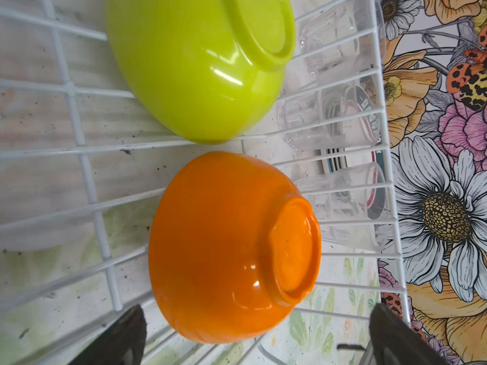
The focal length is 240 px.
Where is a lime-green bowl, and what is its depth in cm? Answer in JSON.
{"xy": [202, 35], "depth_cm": 10.8}
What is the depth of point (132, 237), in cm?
14.6
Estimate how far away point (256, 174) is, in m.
0.138
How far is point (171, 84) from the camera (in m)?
0.117
